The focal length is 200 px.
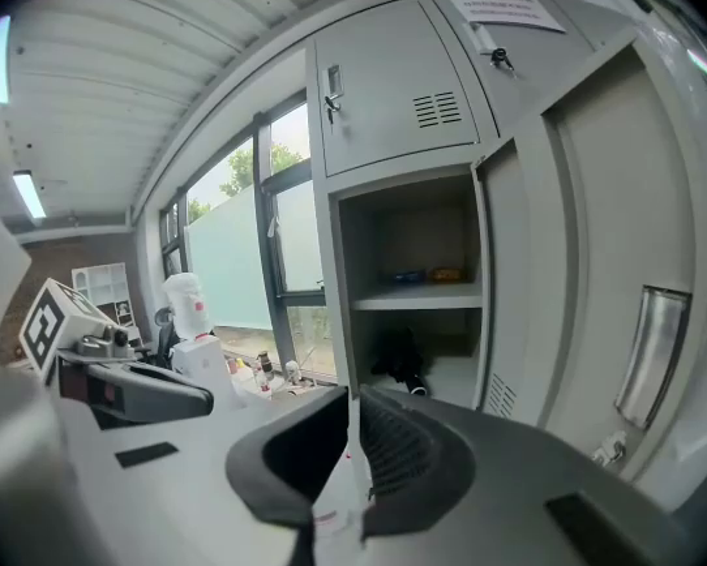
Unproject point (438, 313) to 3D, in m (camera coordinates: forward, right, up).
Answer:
(0.661, 0.304, -0.107)

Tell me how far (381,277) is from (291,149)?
4.164 ft

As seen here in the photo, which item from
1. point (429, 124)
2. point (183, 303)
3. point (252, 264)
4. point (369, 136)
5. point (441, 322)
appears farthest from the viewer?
point (252, 264)

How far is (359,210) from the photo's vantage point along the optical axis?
51.6 cm

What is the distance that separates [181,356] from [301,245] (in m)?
1.18

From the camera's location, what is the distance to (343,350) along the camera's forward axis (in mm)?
369

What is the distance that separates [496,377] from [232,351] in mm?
2417

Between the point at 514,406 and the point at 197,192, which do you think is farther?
the point at 197,192

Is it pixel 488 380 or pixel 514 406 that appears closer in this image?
pixel 514 406

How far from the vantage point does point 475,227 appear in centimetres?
38.3

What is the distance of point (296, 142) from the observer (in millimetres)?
1257

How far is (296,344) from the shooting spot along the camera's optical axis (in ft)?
4.85

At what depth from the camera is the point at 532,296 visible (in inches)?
6.41

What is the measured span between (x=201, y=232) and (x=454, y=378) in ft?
8.78

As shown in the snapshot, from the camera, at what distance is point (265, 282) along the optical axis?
4.465 feet

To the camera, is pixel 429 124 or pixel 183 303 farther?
pixel 183 303

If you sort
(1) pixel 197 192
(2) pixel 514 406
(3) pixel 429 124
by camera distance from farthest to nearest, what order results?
(1) pixel 197 192 > (3) pixel 429 124 > (2) pixel 514 406

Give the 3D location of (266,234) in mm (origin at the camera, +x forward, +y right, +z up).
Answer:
(1325, -617, 353)

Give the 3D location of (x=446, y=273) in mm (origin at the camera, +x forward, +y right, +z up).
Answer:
(558, 279, 31)

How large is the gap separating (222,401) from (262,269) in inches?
42.65

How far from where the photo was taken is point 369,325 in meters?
0.56

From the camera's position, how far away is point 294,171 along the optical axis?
117.0cm

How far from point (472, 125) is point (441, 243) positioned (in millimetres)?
432
